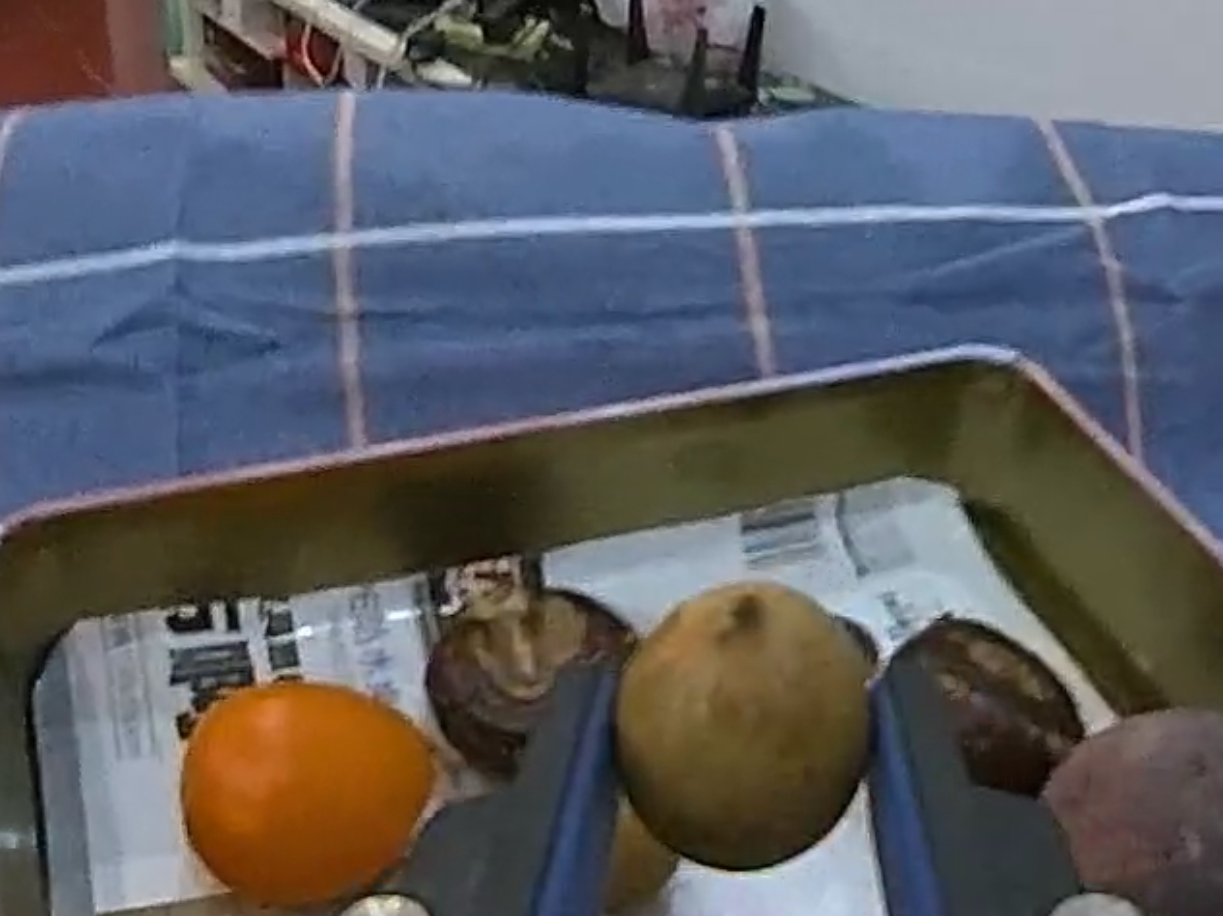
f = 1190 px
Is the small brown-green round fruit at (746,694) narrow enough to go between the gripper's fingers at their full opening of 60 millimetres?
Yes.
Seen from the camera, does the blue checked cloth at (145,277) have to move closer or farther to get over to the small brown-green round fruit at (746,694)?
Closer.
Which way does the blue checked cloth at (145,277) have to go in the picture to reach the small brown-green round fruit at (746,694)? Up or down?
Down.
